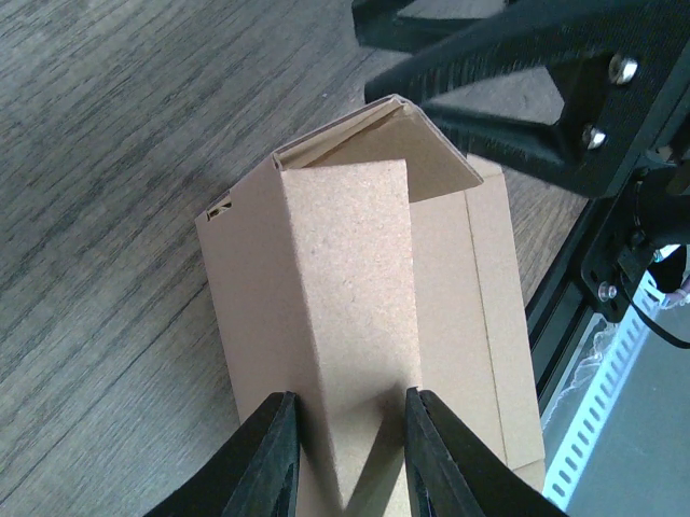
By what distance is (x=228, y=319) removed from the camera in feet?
0.55

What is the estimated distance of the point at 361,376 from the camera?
0.09m

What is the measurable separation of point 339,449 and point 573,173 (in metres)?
0.10

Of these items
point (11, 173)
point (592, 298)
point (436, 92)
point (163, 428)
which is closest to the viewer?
point (436, 92)

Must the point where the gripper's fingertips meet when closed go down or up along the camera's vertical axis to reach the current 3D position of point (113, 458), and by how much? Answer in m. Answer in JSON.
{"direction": "down", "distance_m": 0.049}

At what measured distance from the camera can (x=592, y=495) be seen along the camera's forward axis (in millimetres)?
333

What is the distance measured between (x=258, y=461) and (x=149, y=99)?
6.86 inches

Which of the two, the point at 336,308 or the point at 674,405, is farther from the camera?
the point at 674,405

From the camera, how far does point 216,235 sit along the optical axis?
0.15 metres

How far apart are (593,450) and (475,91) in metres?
0.29

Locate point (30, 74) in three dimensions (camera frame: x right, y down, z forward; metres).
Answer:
(-0.125, -0.074, 0.164)

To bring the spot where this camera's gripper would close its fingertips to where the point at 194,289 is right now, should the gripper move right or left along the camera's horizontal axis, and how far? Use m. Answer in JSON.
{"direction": "left", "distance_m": 0.072}

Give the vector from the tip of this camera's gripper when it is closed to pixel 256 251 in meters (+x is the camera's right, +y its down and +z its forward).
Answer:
(-0.023, -0.037, 0.008)

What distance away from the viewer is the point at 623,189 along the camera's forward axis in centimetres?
33.5

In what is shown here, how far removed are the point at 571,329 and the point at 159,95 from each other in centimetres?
31.4

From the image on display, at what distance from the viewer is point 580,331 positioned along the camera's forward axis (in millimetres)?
324

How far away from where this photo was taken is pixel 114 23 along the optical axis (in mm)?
178

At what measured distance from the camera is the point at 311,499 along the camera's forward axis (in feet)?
0.33

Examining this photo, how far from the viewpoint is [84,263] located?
17.3 cm

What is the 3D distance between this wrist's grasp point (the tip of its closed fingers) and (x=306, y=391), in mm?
14

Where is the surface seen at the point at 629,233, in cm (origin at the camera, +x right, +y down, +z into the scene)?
(22.5, -2.3, 33.7)

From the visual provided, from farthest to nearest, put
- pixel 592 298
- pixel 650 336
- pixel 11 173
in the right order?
pixel 650 336 > pixel 592 298 > pixel 11 173

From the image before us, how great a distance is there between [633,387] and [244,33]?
39.9 cm

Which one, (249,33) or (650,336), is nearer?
(249,33)

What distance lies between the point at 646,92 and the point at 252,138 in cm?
16.0

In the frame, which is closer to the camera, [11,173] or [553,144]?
[553,144]

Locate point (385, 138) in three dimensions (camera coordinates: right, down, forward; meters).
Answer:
(0.008, -0.028, 0.097)
